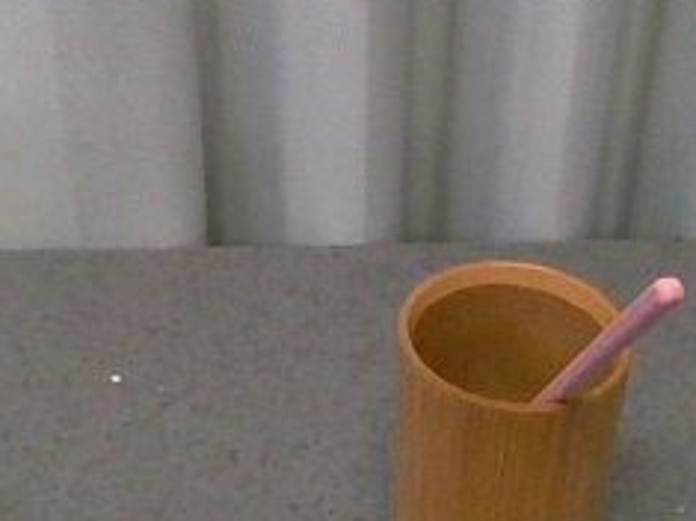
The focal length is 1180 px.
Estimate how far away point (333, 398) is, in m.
0.570
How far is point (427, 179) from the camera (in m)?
0.710
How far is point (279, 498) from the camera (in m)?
0.514
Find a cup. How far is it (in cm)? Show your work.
Position in the image: (499, 472)
Endpoints: (398, 452), (611, 460)
Apparent size = √((611 - 398)² + (460 - 452)²) = 213 px
True size ≈ 7.5 cm
Depth = focal length · true size / apparent size = 1180 · 7.5 / 213 = 41.5 cm
